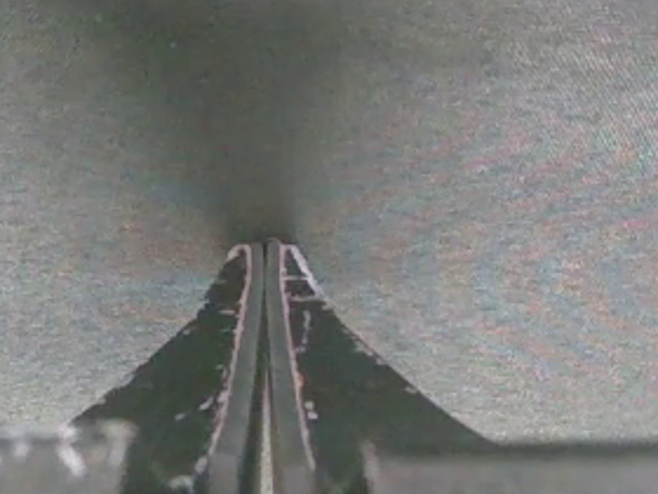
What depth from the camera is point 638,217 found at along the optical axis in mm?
143

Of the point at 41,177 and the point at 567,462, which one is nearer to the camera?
the point at 567,462

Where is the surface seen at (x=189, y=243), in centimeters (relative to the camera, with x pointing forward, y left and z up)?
(14.6, 2.2, 0.1)

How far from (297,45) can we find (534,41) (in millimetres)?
33

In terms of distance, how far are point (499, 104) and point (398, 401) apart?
0.060 m

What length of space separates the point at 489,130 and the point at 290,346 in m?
0.052

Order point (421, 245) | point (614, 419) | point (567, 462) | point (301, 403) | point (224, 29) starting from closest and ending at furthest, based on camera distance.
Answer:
1. point (567, 462)
2. point (301, 403)
3. point (224, 29)
4. point (421, 245)
5. point (614, 419)

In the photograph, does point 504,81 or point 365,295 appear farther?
point 365,295

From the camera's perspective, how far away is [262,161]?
0.136 metres

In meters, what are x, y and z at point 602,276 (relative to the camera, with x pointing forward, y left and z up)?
(0.150, -0.043, -0.004)

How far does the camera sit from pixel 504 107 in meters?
0.132

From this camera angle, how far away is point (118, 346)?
159 mm

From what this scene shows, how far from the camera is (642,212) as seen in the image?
0.468ft

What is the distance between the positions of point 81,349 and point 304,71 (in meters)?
0.066

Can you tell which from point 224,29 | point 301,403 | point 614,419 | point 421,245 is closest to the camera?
point 301,403

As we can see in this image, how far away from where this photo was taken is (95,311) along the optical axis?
0.154 m

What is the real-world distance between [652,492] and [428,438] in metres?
0.045

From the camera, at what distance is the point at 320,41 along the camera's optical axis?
0.410 ft

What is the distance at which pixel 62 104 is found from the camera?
0.131 metres

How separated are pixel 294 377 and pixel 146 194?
5.9 centimetres

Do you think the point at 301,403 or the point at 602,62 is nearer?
the point at 301,403

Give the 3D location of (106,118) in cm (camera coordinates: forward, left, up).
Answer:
(13.2, 3.3, 1.9)

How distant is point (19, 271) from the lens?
0.149m
